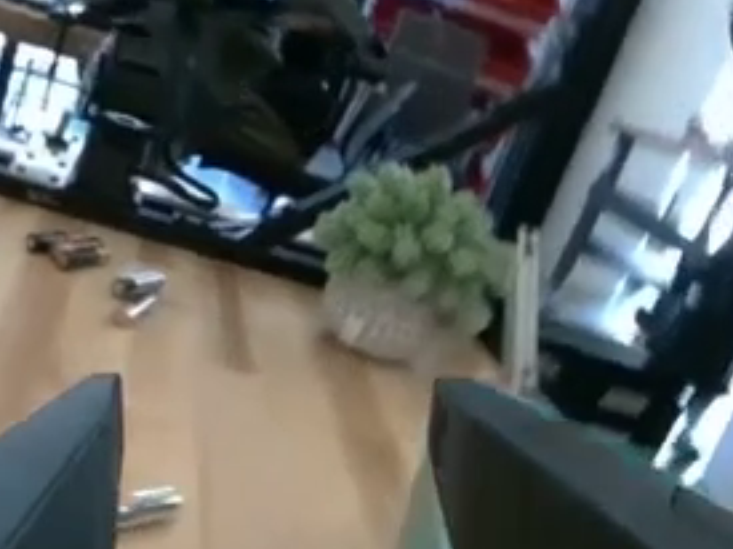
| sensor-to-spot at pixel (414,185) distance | 62 cm. |
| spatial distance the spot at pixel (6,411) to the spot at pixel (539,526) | 34 cm. |
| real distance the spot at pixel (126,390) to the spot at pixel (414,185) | 28 cm. |
